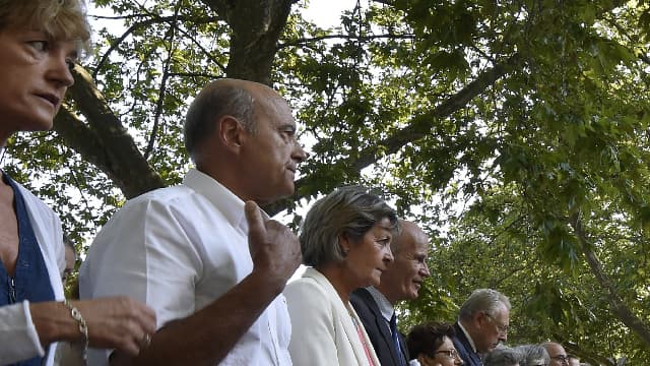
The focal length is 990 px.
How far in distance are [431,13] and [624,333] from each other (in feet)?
45.2

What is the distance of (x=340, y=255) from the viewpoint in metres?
4.18

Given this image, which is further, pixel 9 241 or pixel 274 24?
pixel 274 24

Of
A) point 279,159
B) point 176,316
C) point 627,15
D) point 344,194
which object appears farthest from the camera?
point 627,15

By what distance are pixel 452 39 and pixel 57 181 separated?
7595 mm

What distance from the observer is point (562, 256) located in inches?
325

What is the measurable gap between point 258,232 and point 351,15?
8519mm

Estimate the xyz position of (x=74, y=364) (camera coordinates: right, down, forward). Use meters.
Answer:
(-0.56, 0.41, 2.23)

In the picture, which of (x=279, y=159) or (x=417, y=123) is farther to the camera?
(x=417, y=123)

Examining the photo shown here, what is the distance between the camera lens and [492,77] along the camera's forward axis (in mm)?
10367

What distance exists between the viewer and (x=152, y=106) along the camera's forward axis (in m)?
13.9

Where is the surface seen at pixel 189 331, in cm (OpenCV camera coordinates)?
(-33, 36, 238)

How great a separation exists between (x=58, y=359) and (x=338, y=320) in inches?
61.6

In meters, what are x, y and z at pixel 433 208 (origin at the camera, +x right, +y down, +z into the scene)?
(1.73, 0.42, 15.86)

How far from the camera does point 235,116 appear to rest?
3.11 m

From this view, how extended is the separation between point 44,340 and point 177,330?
1.98 feet

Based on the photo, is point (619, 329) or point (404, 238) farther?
point (619, 329)

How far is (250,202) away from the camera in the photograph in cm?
251

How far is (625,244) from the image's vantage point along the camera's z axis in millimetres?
19578

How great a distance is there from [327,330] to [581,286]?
16.9 m

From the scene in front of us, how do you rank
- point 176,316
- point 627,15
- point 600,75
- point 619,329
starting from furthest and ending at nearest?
point 619,329 > point 627,15 > point 600,75 > point 176,316

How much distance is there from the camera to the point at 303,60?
1156 centimetres

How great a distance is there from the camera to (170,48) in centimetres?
1159
